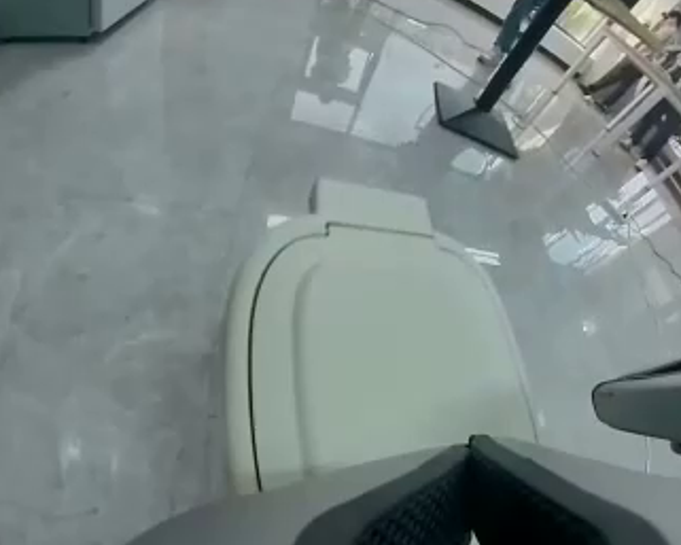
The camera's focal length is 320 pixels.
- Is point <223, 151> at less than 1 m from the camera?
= Yes.
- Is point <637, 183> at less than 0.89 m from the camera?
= No.
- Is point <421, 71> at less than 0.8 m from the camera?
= No.
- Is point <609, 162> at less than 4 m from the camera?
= Yes.
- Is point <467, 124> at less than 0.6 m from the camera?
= No.
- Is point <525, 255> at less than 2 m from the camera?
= Yes.
